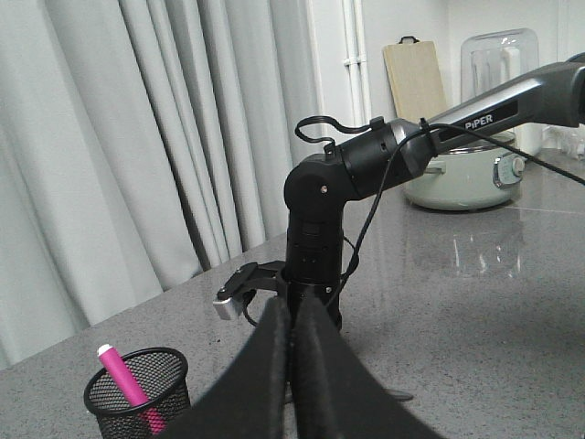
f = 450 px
| viewer distance to the point at (311,221) | 41.0 centimeters |
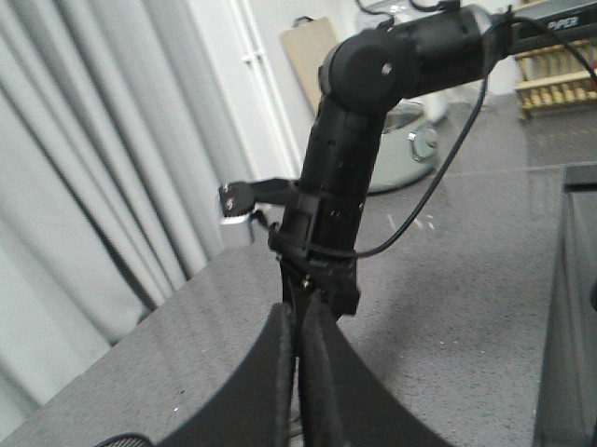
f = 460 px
| viewer distance to the point at (125,108) | 82.8 centimeters |
